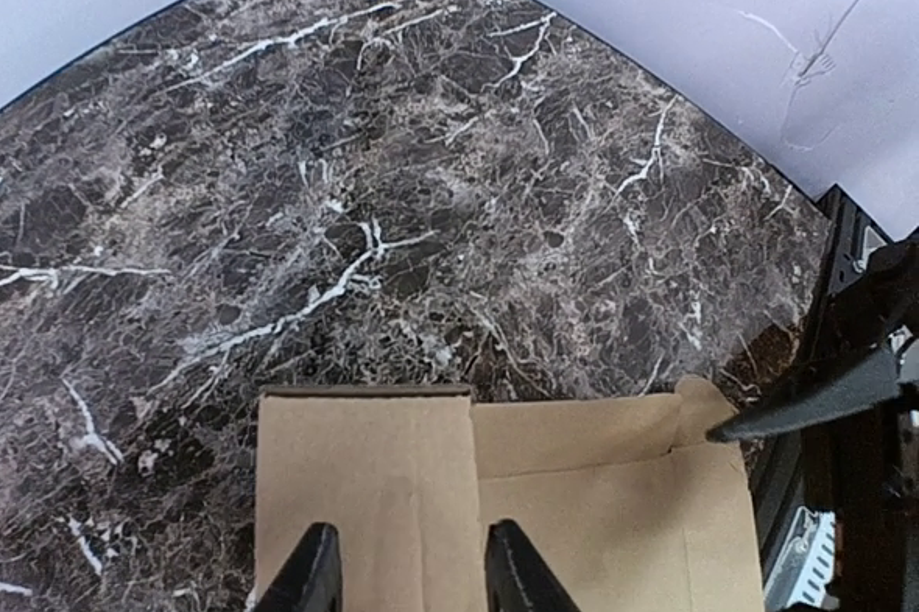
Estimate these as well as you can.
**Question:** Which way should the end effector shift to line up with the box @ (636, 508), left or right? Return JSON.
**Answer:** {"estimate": "right"}

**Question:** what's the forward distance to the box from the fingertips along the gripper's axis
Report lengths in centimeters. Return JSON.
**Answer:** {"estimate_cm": 15.1}

